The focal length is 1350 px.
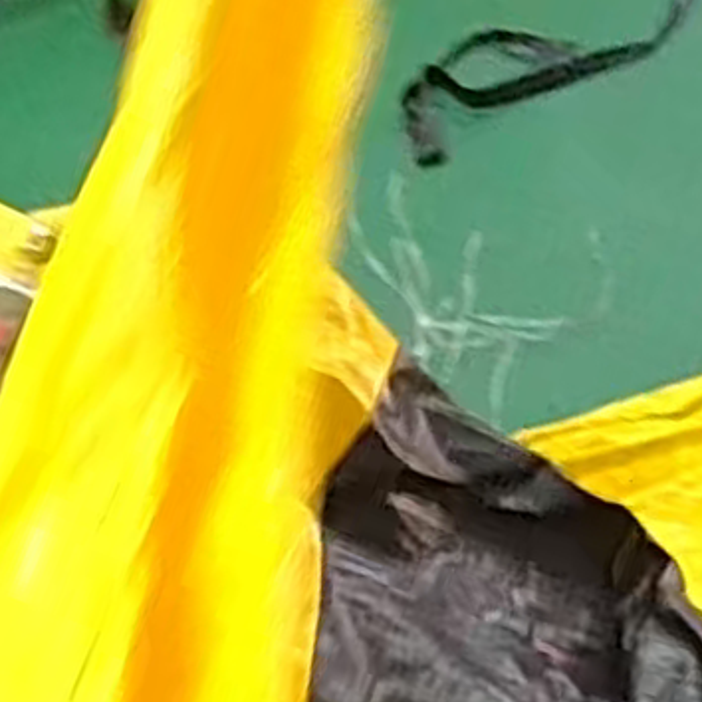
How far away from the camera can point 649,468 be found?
1.12 meters

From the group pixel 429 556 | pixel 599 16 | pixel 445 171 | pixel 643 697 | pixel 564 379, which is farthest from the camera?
pixel 599 16

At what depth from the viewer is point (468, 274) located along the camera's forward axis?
1553 mm

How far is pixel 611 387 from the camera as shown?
4.621 feet

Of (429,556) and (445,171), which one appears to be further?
(445,171)

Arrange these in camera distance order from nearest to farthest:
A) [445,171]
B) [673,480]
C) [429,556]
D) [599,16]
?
[429,556] < [673,480] < [445,171] < [599,16]

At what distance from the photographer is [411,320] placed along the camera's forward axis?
1.48 meters

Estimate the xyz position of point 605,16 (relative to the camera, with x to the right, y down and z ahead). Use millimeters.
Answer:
(366, -479, 1954)

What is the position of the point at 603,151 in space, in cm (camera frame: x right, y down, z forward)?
(32.5, -25.6, 173.7)

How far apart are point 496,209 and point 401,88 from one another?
0.897ft

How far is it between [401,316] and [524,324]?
5.41 inches

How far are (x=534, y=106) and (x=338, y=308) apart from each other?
1.12 metres

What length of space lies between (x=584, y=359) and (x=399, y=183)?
374 mm

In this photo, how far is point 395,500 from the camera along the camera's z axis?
2.453 ft

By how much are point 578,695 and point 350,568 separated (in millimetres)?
141

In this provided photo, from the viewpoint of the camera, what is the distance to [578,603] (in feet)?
2.48

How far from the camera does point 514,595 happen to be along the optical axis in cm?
74.6

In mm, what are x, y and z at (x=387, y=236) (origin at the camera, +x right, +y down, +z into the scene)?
(44, -133, 1592)

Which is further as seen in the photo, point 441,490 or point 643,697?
point 441,490

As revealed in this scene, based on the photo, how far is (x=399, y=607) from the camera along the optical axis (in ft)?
2.06

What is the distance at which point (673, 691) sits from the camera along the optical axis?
66.4 cm

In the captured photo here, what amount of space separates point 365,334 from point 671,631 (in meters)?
0.24
